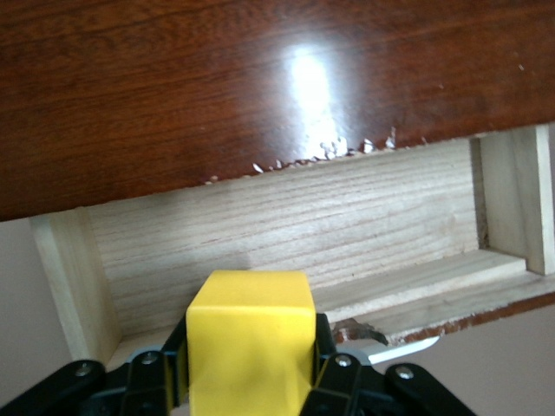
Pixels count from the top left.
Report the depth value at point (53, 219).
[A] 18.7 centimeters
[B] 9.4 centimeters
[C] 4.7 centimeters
A
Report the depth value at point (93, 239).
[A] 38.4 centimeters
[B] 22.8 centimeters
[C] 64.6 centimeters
B
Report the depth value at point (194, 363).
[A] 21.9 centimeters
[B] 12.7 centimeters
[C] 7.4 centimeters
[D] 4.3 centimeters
B
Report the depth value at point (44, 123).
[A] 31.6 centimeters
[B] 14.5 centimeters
B
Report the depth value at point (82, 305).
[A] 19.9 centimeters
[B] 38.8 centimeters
A
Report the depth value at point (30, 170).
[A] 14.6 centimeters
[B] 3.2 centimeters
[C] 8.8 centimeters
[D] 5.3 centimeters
A
